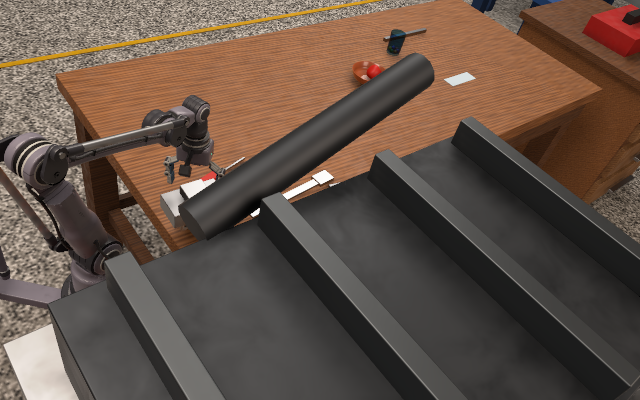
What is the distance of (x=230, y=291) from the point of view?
504mm

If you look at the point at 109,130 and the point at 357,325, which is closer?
the point at 357,325

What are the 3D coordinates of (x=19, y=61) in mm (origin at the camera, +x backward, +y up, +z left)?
(-3187, 819, 1776)

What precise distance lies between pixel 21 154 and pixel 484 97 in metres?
1.883

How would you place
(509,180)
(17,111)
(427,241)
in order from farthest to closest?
(17,111) > (509,180) > (427,241)

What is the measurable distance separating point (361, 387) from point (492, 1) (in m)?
5.279

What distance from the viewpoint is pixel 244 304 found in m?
0.497

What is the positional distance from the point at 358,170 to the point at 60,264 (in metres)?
1.381

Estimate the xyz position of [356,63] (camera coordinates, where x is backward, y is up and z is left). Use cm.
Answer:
(-217.7, 55.1, -14.7)

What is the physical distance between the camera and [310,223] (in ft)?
1.921

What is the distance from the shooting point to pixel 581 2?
3.211 metres

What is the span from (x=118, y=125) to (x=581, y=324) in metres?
1.526

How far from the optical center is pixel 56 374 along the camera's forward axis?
21.19 inches

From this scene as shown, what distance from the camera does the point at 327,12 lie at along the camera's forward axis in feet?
14.623

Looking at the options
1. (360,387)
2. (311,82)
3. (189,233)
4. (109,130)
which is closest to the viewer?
(360,387)

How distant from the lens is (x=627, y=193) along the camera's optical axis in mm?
3474

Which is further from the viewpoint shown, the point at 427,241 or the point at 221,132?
the point at 221,132

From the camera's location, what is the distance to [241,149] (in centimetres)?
173.6

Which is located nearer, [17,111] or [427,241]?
[427,241]

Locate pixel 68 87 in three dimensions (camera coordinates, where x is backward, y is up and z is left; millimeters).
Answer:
(-1785, 372, 832)

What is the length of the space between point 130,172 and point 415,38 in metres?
1.549

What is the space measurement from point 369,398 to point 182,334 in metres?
0.166

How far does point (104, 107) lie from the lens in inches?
68.87
